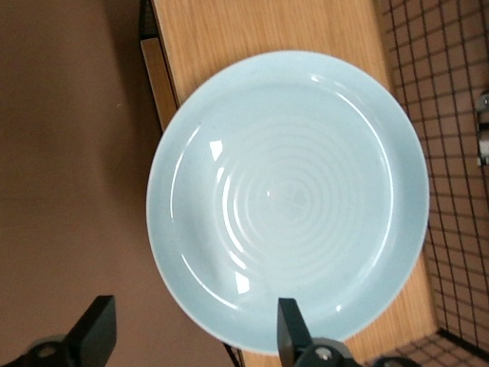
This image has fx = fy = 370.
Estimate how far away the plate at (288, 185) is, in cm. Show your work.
True size ≈ 18.0 cm
Edge pixels: (148, 227), (426, 173)
Apparent size = √((426 - 148)² + (227 - 173)²) = 283 px
Distance = focal length · true size / apparent size = 370 · 18.0 / 283 = 23.5 cm
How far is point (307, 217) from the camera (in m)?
0.24
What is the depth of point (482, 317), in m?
0.49
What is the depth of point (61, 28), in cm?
34.8
